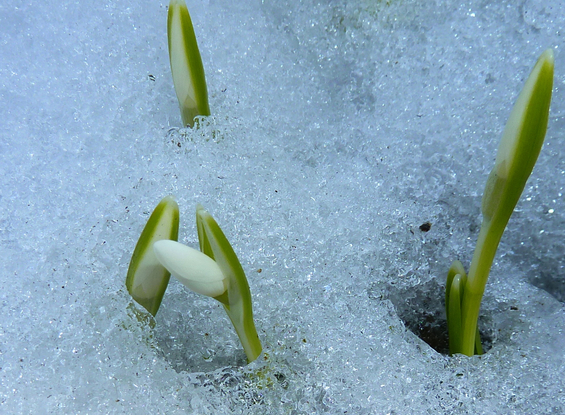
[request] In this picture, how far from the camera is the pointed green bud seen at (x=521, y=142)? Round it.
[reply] 17 centimeters
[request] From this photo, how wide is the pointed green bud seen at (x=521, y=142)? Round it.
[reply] 1 centimeter
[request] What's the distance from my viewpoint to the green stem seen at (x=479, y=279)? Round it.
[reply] 19 centimeters
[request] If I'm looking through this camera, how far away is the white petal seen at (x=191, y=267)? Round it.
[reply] 17 centimeters
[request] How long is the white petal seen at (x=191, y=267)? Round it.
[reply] 2 centimeters
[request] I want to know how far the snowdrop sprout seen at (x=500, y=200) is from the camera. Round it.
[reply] 18 centimeters
